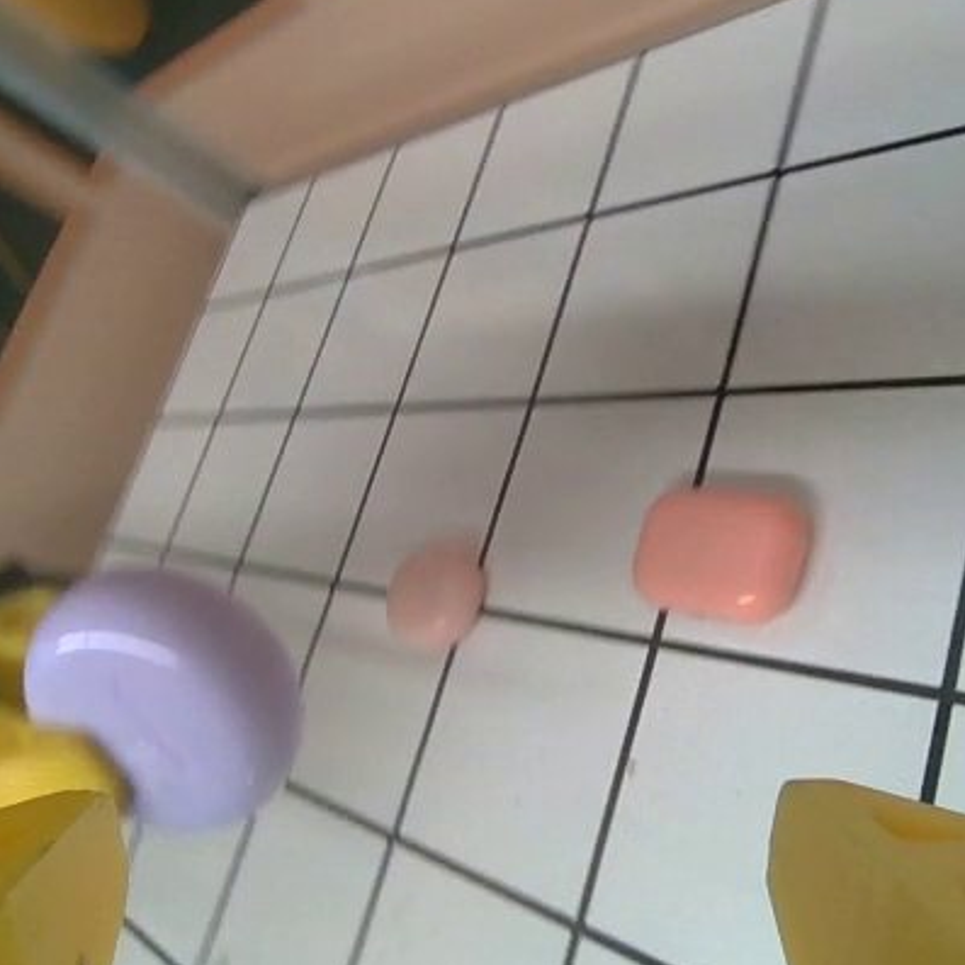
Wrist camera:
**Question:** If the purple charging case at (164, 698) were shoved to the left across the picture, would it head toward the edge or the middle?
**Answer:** the edge

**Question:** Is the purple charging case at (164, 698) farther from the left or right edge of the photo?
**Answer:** right

